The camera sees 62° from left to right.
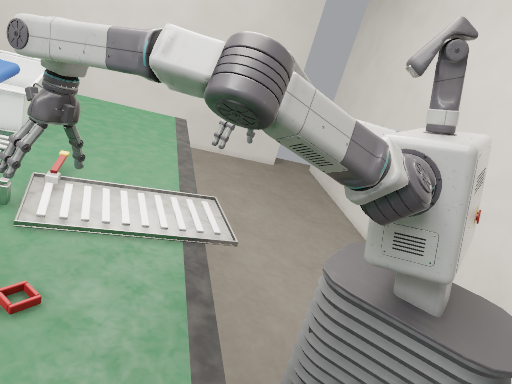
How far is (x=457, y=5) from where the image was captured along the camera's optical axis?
286.5 centimetres

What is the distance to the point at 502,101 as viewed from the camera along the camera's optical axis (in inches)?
92.55

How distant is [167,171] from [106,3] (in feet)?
9.155

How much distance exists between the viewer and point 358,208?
3.597m

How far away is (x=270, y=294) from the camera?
232.9 centimetres

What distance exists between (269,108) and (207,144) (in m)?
3.837

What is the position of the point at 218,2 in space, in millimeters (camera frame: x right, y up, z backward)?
(-334, 1687, -3801)

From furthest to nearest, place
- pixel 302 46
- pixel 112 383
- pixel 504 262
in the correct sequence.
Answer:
pixel 302 46, pixel 504 262, pixel 112 383

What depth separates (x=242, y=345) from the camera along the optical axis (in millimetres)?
1902

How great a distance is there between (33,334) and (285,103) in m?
0.553

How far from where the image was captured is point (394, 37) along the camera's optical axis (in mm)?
3557

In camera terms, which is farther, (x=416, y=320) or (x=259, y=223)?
(x=259, y=223)

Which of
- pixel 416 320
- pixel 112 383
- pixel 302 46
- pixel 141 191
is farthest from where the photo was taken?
pixel 302 46

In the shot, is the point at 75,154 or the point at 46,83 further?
the point at 75,154

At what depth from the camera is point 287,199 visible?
3733mm

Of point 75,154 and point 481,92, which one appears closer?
point 75,154

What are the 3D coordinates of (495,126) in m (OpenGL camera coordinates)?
(1.327, 0.363, -2.365)

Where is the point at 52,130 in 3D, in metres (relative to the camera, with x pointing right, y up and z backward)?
(-0.746, 0.225, -1.565)

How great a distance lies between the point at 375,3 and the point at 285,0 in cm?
85.4

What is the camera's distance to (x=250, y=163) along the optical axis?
14.358 ft

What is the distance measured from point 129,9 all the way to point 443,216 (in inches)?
142.53

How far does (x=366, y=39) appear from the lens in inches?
158.71

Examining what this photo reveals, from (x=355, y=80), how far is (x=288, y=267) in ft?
7.331
